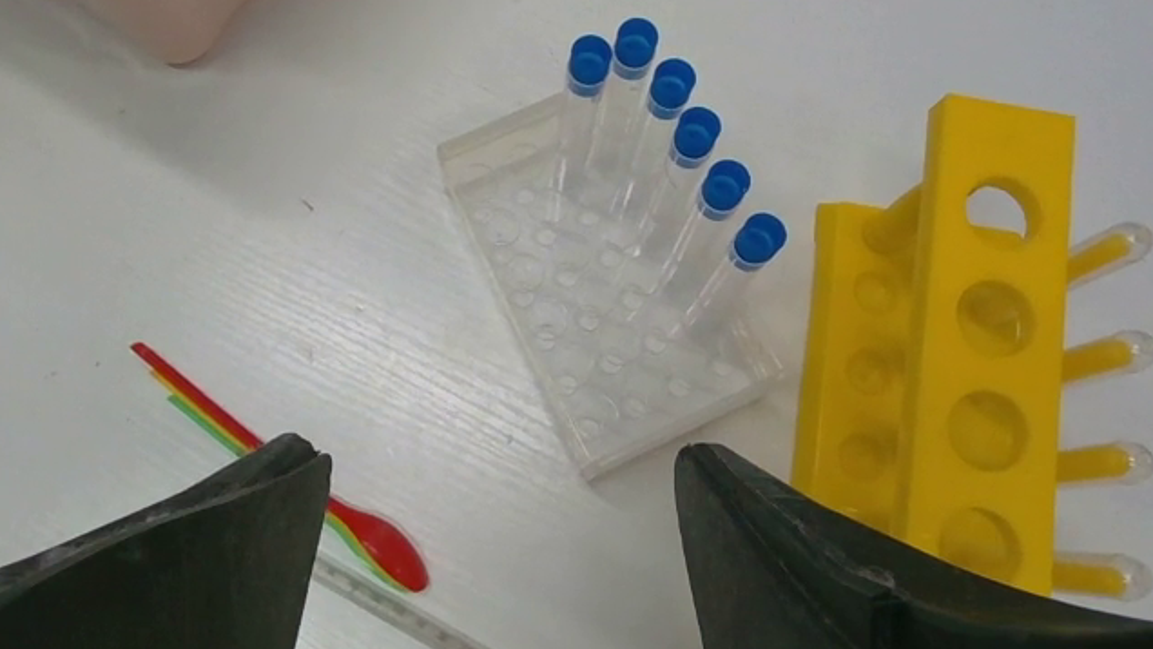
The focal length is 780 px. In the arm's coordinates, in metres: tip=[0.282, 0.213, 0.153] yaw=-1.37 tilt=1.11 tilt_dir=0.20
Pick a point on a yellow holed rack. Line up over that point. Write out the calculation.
Yellow holed rack: pixel (930, 455)
Spot straight below the gripper: (502, 501)
Offset right in the image ≈ 0.114 m
Offset up in the image ≈ 0.006 m
Image right, in the arm's axes = (cos(yaw), sin(yaw)) = (cos(-1.37), sin(-1.37)) = (0.199, -0.980)
Image up, in the arm's axes = (-sin(yaw), cos(yaw)) = (0.980, 0.199)
Move = offset right × image right + offset up × image up = 0.114 × (0.199, -0.980) + 0.006 × (0.980, 0.199) = (0.029, -0.111) m
New position = tip + move = (0.282, 0.213) + (0.029, -0.111) = (0.311, 0.102) m
Distance to move = √(0.029² + (-0.111)²) = 0.115 m
Lined up already (within 0.02 m)? 0.115 ≥ 0.02, so no
